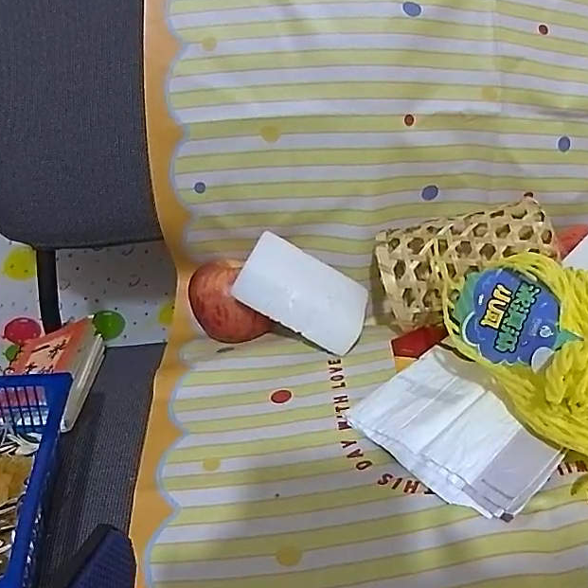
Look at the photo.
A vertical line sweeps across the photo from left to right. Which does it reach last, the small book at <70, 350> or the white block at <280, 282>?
the white block
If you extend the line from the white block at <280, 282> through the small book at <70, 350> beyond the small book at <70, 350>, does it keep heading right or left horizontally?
left
